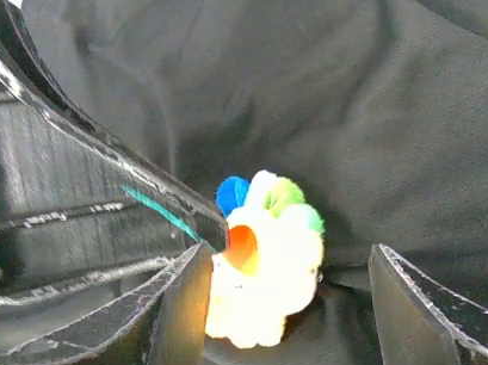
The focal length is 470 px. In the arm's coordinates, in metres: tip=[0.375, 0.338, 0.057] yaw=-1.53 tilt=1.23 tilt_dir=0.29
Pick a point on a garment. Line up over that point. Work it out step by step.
Garment: at (468, 100)
Going straight down, the gripper lands at: (345, 268)
Gap right in the picture ≈ 0.052 m
Gap up in the picture ≈ 0.053 m
Picture right, in the arm's axes = (cos(yaw), sin(yaw)) = (cos(-1.53), sin(-1.53)) = (0.041, -0.999)
Picture up, in the arm's axes = (-sin(yaw), cos(yaw)) = (0.999, 0.041)
Move = gap right × picture right + gap up × picture up = 0.052 × (0.041, -0.999) + 0.053 × (0.999, 0.041) = (0.055, -0.050) m
Goal = tip + move = (0.375, 0.338) + (0.055, -0.050) = (0.430, 0.288) m
Distance to move = √(0.055² + (-0.050)²) = 0.074 m
Already lined up (within 0.02 m)? 0.074 ≥ 0.02, so no
